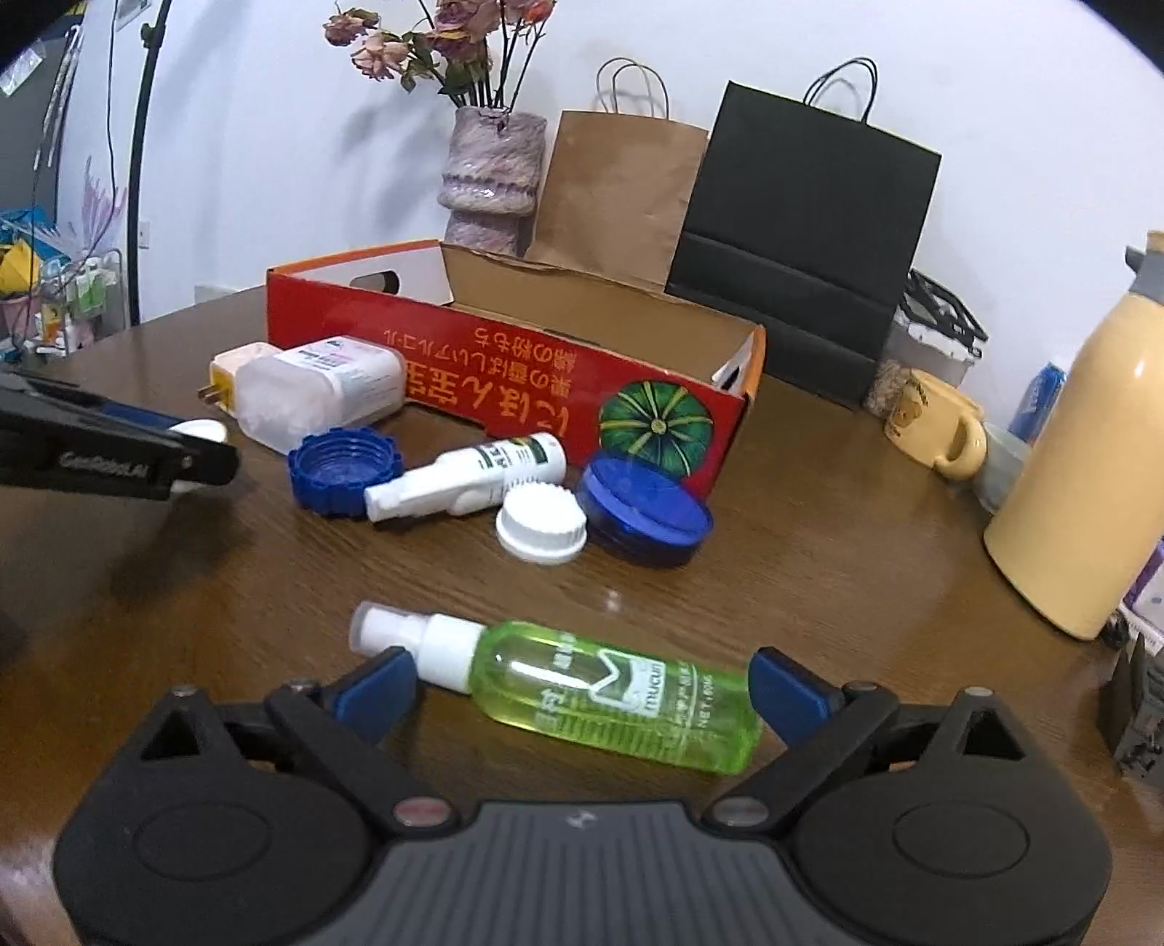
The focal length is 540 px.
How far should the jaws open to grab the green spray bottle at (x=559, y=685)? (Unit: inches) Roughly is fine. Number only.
1
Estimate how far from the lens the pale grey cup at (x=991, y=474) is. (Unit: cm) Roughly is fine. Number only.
41
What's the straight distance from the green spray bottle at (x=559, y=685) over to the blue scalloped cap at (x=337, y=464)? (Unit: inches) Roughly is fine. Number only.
7
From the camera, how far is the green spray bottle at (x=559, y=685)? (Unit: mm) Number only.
137
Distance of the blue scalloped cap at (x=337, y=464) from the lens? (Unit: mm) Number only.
240
